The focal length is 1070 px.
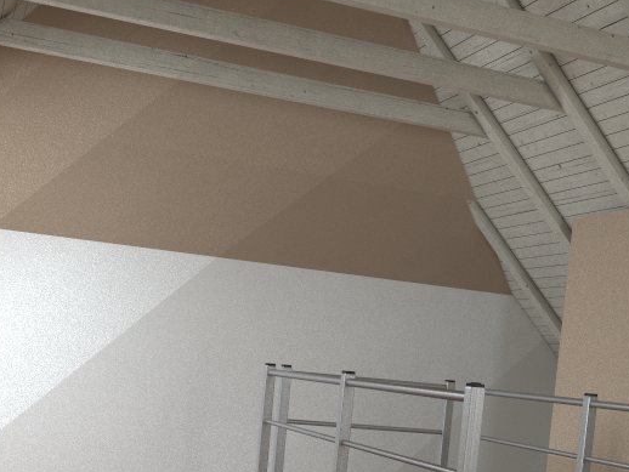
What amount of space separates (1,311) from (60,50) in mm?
1259

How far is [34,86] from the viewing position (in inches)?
179

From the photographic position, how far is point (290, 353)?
5.21m

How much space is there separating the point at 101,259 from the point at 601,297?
7.31 ft

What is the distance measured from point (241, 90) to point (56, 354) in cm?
146

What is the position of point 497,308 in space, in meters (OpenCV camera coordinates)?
(0.95, 0.37, 5.59)

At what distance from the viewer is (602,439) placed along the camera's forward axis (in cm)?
405

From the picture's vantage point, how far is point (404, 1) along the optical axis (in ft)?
10.8

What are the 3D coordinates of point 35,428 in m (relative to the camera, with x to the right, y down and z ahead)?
(-1.25, 0.86, 4.80)

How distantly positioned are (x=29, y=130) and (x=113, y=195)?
1.46 ft

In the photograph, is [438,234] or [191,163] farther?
[438,234]

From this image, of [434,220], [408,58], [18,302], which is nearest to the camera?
[408,58]

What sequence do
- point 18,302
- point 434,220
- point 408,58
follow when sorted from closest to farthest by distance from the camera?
point 408,58, point 18,302, point 434,220

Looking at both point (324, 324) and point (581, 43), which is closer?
point (581, 43)

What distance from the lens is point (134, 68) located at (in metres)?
4.26

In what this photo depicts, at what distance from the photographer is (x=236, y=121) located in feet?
15.8

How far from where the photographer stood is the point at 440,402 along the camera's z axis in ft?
17.9

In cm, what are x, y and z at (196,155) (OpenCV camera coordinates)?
(-51, -33, 484)

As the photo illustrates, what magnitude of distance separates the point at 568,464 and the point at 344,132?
5.82 ft

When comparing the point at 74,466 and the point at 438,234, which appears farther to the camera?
the point at 438,234

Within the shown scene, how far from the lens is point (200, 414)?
5.04 meters

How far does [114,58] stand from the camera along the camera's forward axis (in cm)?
423

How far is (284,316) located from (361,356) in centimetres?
44
